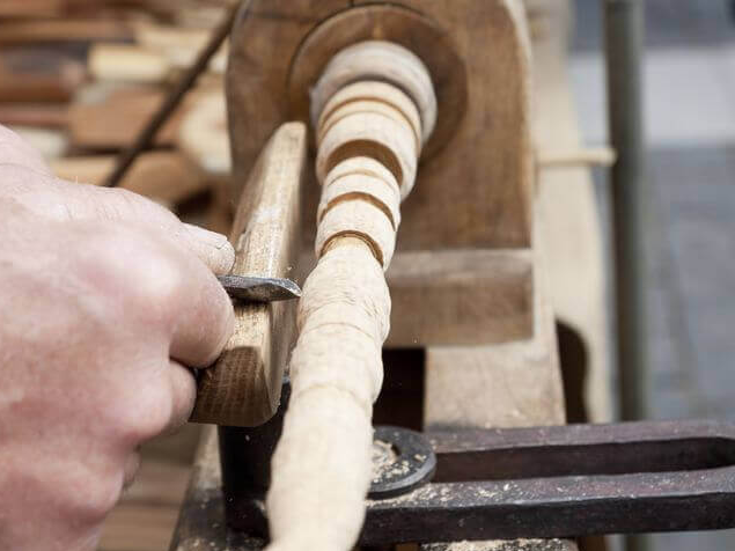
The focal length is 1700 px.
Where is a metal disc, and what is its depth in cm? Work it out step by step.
Pixel: (399, 462)
Endpoints: (382, 499), (413, 431)
Size in the image = √((413 − 382)² + (499 − 431)²) = 75 px
Real size ≈ 3.1 cm
Depth = focal length × real size / size in the image = 1700 × 3.1 / 75 = 70.3 cm
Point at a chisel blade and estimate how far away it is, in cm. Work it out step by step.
Pixel: (259, 288)
Endpoints: (220, 283), (300, 292)
Size in the image = √((300 − 220)² + (292 − 283)²) = 81 px
Real size ≈ 3.0 cm
Depth = focal length × real size / size in the image = 1700 × 3.0 / 81 = 63.0 cm
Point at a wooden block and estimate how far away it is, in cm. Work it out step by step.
Pixel: (261, 257)
Endpoints: (235, 424), (293, 123)
Size in the image = √((293 − 235)² + (424 − 123)²) = 307 px
Real size ≈ 12.1 cm
Depth = focal length × real size / size in the image = 1700 × 12.1 / 307 = 67.0 cm
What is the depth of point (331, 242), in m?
0.68
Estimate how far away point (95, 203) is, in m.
0.60
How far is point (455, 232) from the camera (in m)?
0.87
